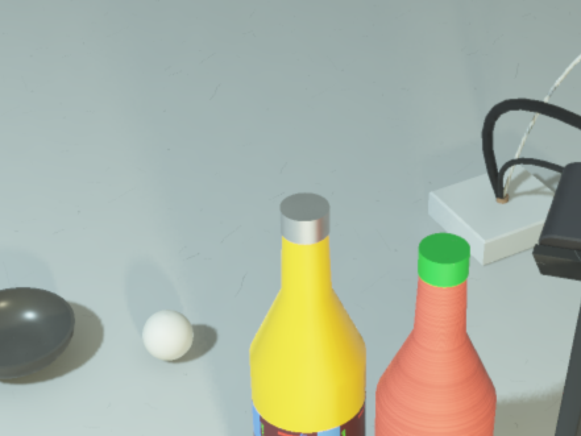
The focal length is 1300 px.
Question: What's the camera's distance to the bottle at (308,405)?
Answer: approximately 0.82 metres

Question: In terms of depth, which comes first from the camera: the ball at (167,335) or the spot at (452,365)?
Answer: the spot at (452,365)

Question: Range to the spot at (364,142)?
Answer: approximately 1.40 metres

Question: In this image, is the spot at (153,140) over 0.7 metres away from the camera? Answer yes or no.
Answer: yes

